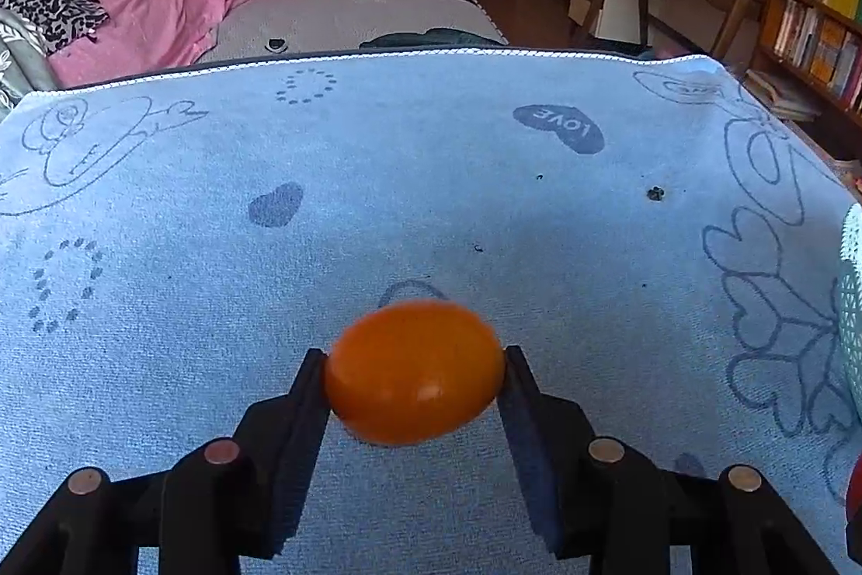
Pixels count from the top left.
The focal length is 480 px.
<question>Am I right that the orange fruit at (411,371) is wider than 20 mm?</question>
<answer>Yes</answer>
<question>ok so the orange fruit at (411,371) and the blue towel at (136,263), which one is further away from the camera in this shot
Reply in plain English.</question>
<answer>Probably the blue towel.</answer>
